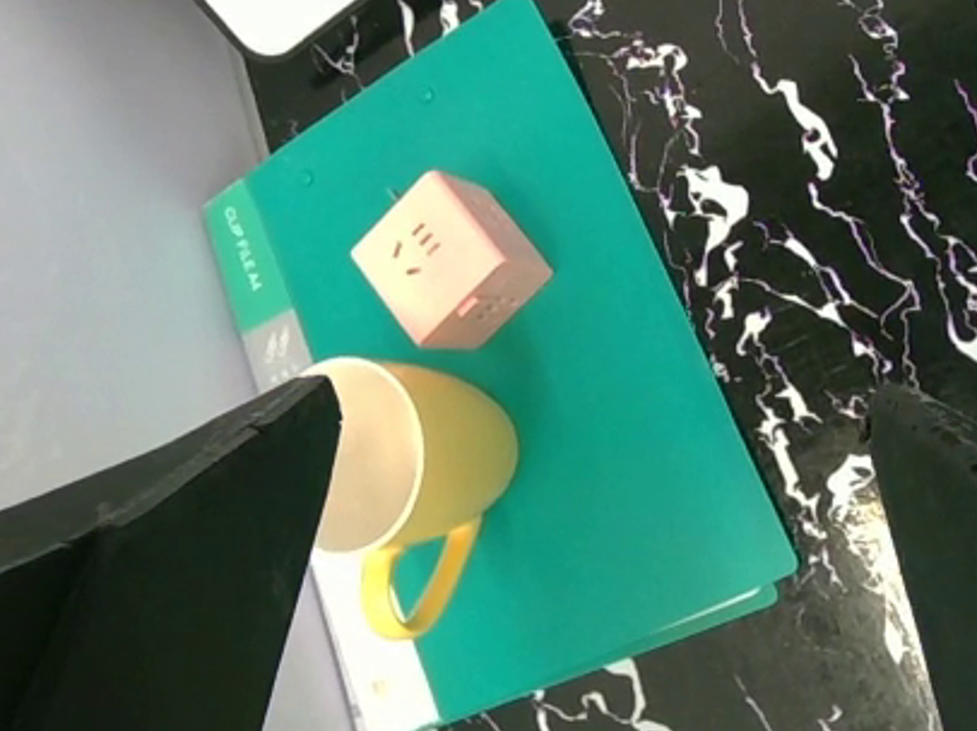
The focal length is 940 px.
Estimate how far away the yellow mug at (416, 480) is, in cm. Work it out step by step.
Real span ≈ 11.3 cm
Edges: (408, 363), (427, 632)
Span in the image = √((427 - 408)² + (632 - 363)²) = 270 px
Depth = focal length · real span / span in the image = 940 · 11.3 / 270 = 39.3 cm
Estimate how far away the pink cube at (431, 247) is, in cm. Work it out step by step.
Real span ≈ 7.7 cm
Edges: (391, 207), (505, 321)
Span in the image = √((505 - 391)² + (321 - 207)²) = 161 px
Depth = focal length · real span / span in the image = 940 · 7.7 / 161 = 45.0 cm
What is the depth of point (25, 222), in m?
0.438
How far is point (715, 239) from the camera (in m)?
0.441
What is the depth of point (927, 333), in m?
0.396
